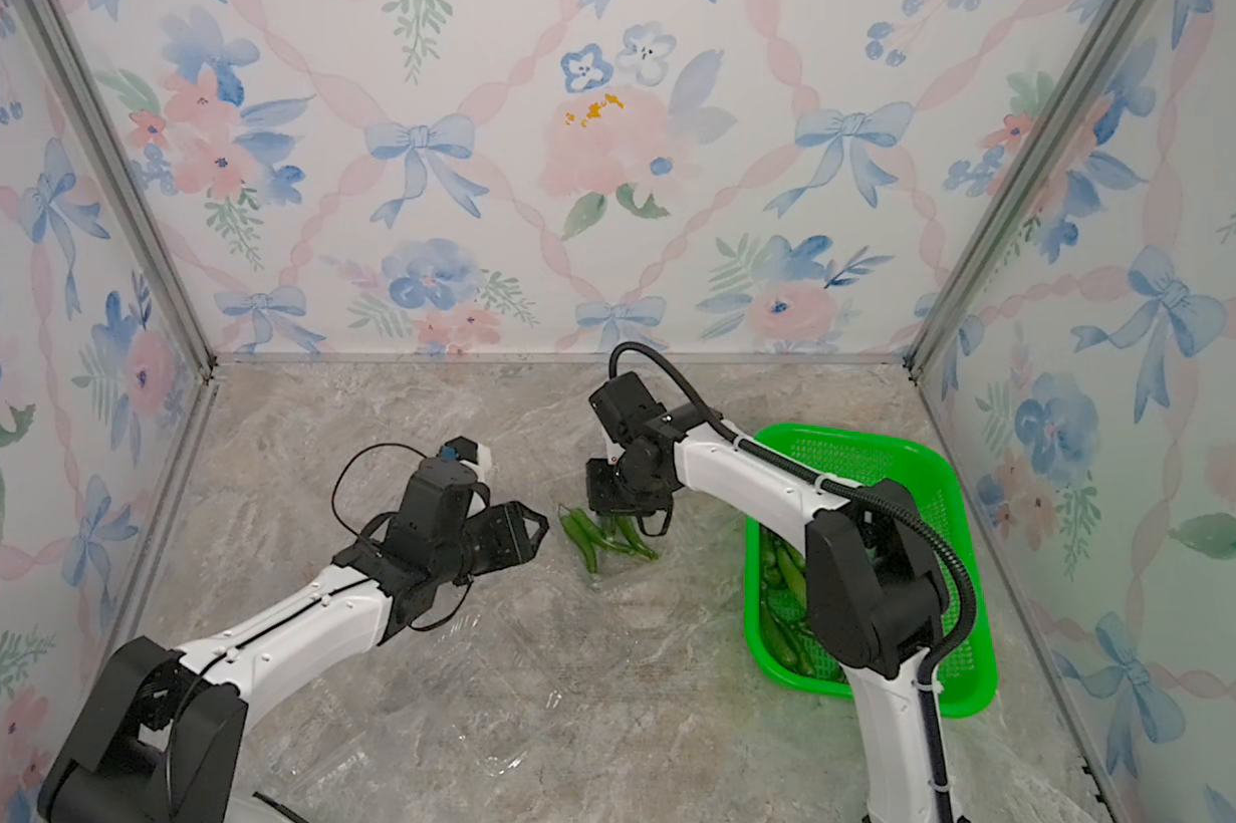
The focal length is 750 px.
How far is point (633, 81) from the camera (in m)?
0.92
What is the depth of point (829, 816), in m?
0.81
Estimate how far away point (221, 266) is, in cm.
112.5
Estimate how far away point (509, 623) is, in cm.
94.6
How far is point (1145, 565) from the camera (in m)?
0.82
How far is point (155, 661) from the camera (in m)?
0.46
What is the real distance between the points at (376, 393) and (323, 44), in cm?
49.9
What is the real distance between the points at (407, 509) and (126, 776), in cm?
30.2
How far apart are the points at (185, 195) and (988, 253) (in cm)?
113.0
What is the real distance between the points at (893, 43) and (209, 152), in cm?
85.8
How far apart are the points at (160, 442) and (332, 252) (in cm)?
39.9
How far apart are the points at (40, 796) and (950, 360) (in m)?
1.27
